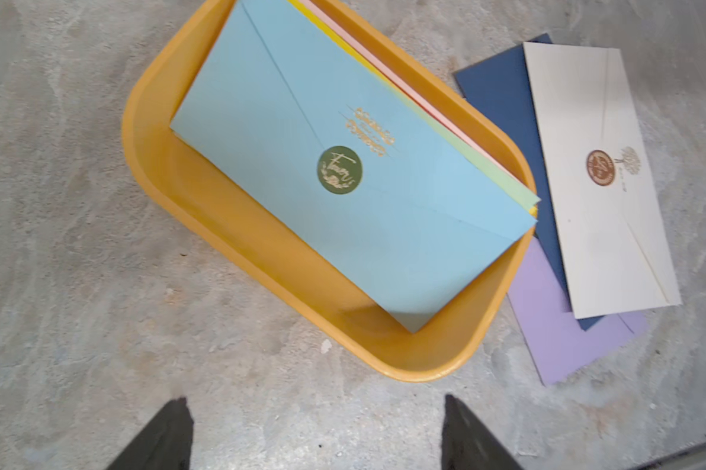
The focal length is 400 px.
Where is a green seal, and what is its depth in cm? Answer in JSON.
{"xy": [339, 162], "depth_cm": 25.5}
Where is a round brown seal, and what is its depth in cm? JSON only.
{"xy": [600, 164], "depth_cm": 34.4}
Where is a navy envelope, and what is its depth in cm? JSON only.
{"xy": [493, 83], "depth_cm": 33.7}
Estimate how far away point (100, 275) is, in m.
0.260
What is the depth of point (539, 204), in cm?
32.5
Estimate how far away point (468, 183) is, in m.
0.246
